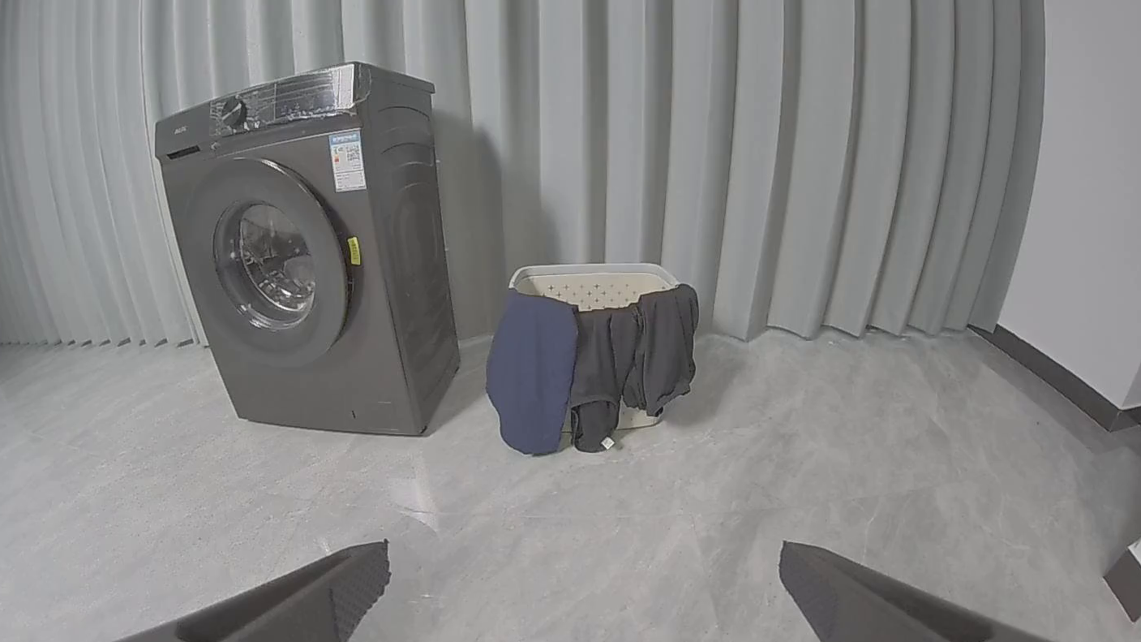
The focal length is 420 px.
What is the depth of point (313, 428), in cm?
99.5
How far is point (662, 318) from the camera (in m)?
0.859
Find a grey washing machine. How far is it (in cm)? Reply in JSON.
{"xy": [305, 208], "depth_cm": 70.7}
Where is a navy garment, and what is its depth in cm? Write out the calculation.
Position in the image: (532, 355)
Endpoints: (486, 366), (572, 381)
Apparent size = √((572 − 486)² + (381 − 366)²) = 87 px
Actual size ≈ 19.5 cm
Depth = focal length × actual size ÷ apparent size = 420 × 19.5 ÷ 87 = 94.1 cm
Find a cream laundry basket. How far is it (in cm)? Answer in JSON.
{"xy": [591, 286], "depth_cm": 110.5}
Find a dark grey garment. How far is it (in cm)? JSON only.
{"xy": [607, 333], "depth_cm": 86.7}
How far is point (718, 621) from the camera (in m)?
0.573
